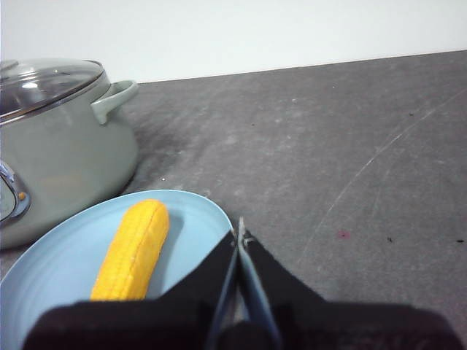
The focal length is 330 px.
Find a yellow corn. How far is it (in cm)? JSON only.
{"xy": [132, 257], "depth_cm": 25.8}
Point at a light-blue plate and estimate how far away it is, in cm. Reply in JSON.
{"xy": [55, 273], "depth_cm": 30.6}
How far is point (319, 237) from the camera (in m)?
0.294
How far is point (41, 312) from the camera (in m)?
0.270
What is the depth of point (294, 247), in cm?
28.9
